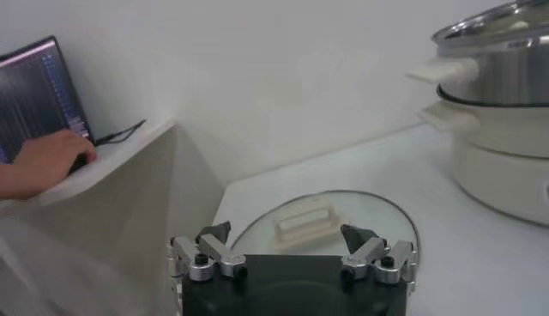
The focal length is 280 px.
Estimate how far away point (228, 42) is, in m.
0.600
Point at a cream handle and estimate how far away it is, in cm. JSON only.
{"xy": [452, 119], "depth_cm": 33.4}
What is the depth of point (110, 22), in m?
0.592
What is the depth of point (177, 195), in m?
0.751
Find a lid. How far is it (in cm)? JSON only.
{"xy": [296, 229], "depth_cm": 40.4}
